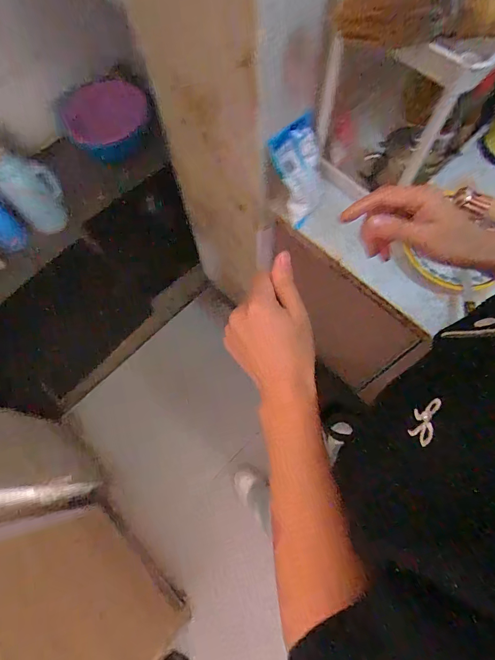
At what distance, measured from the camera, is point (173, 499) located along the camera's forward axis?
1.287 metres

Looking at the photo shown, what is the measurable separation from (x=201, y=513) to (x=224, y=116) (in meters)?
1.202

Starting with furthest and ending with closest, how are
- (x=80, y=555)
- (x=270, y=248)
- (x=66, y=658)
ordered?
(x=80, y=555) → (x=66, y=658) → (x=270, y=248)

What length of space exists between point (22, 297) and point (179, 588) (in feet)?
3.344

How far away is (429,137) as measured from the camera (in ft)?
1.727

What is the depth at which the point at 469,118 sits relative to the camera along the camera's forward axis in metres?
0.692

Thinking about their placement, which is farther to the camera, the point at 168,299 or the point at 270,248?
the point at 168,299

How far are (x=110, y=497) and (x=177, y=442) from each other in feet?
0.932

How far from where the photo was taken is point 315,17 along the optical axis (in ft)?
1.735

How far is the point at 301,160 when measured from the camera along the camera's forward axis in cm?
66.6

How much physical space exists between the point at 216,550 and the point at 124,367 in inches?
27.55

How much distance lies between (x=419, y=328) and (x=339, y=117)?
1.301 feet

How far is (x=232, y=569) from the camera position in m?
1.248

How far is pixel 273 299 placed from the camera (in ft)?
0.984

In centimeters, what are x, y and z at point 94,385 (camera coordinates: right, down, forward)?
(-55.7, 20.3, 137.9)

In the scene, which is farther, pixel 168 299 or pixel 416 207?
pixel 168 299

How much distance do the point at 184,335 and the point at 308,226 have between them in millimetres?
876

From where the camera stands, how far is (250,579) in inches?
49.18

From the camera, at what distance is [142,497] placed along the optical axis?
4.105 feet

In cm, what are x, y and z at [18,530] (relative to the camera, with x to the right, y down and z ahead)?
(-62.1, 54.4, 103.0)

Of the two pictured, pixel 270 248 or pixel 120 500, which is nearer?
pixel 270 248

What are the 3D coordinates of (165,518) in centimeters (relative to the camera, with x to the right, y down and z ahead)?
(-27.2, 62.4, 125.5)

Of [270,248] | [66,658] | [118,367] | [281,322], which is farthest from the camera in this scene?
[118,367]
